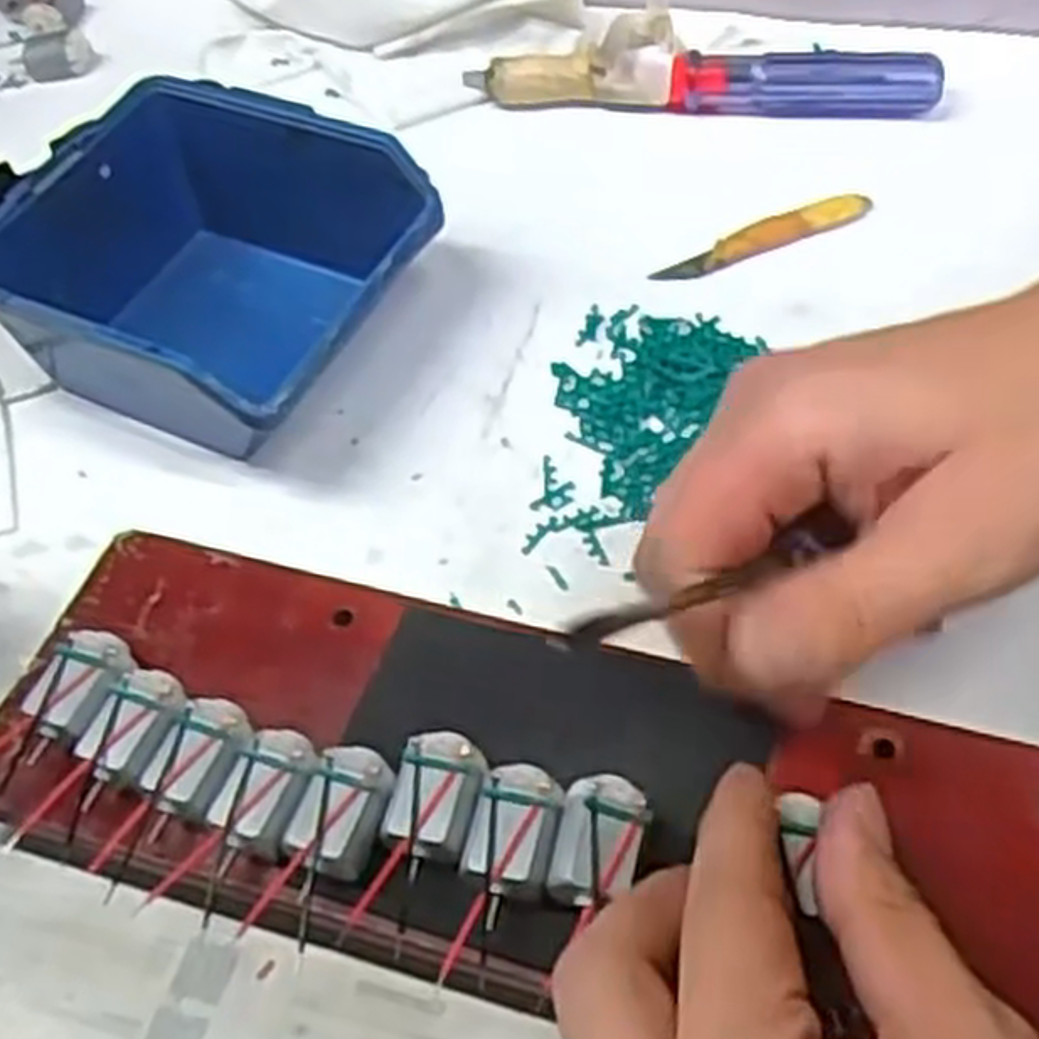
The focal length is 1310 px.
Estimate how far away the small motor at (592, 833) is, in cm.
28.5
